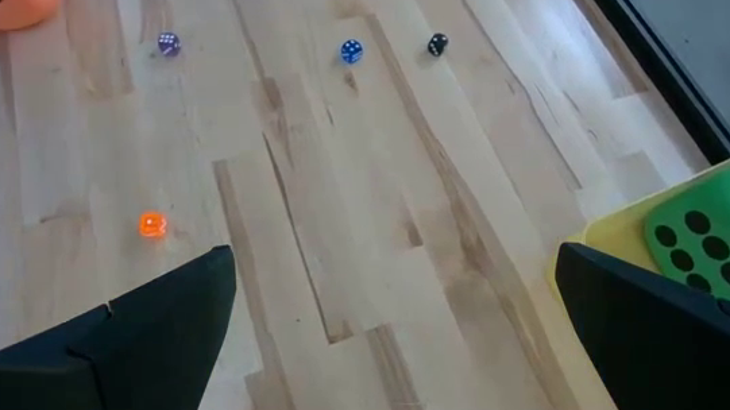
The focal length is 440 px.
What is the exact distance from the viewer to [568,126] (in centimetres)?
37.9

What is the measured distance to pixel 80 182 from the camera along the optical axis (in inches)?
12.44

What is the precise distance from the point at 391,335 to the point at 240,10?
1.011ft

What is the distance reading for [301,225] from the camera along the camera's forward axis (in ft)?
1.054

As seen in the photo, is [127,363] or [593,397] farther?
[593,397]

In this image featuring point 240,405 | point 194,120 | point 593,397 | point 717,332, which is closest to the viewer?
point 717,332

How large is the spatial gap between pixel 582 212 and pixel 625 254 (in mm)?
44

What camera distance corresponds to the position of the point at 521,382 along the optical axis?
0.295 meters

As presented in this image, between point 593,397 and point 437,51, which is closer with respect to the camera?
point 593,397

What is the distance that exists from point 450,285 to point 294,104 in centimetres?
18.8

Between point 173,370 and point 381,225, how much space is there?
25.3cm

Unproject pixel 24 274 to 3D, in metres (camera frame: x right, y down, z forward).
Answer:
(-0.224, 0.046, 0.289)

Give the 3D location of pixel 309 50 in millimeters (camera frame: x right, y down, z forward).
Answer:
(-48, -135, 382)

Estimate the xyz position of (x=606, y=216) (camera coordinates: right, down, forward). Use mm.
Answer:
(193, 9, 349)

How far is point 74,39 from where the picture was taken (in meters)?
0.363

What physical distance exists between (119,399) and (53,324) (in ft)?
0.897

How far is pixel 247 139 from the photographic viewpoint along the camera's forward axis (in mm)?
343

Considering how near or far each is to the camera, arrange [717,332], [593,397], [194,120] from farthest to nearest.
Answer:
[194,120], [593,397], [717,332]

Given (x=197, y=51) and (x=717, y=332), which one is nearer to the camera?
(x=717, y=332)

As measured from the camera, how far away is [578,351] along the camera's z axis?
30.6cm

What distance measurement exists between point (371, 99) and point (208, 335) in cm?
30.4

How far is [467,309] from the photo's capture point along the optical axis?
31.0 cm

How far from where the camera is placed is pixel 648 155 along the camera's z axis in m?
0.376
